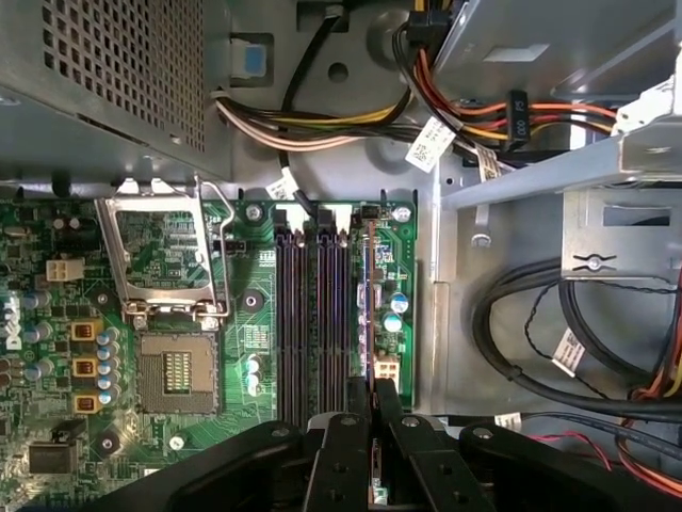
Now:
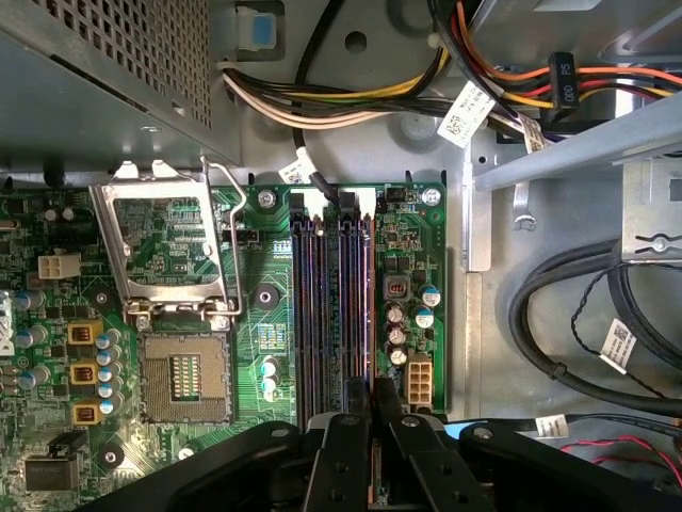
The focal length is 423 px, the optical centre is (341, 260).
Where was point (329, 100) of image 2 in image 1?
[312, 126]
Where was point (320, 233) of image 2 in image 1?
[301, 244]
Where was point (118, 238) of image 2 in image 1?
[119, 245]
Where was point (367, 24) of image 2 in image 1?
[348, 56]
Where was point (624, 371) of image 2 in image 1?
[573, 374]
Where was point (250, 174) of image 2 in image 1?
[240, 189]
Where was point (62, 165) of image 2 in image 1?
[69, 178]
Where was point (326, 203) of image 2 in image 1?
[307, 217]
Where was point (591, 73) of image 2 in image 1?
[543, 108]
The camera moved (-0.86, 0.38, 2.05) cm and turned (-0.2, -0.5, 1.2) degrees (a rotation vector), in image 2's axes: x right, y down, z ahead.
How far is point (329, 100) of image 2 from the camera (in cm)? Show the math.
Same point in image 1: (312, 126)
Lens distortion: small
With the camera's turn undone = (312, 126) rotated by (0.2, 0.5, -1.2) degrees = (313, 125)
Disparity in y = 125 − 100 = 25 px
Pixels from centre = 125 − 260 = -135 px
Depth = (focal length × move down − pixels from centre × move ahead) / disparity = (423 × 0.38 − (-135) × 2.05) / 25 = (160.74 − (-276.75)) / 25 = 437.49 / 25 = 17.5 cm
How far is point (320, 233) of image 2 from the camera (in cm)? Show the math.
Same point in image 1: (301, 244)
Lens distortion: small
With the camera's turn undone = (301, 244) rotated by (0.2, 0.5, -1.2) degrees = (304, 243)
Disparity in x = 304 − 320 = -16 px
Pixels from centre = 304 − 341 = -37 px
Depth = (focal length × move right − pixels from centre × move ahead) / disparity = (423 × (-0.86) − (-37) × 2.05) / (-16) = (-363.78 − (-75.85)) / (-16) = -287.93 / (-16) = 18.0 cm
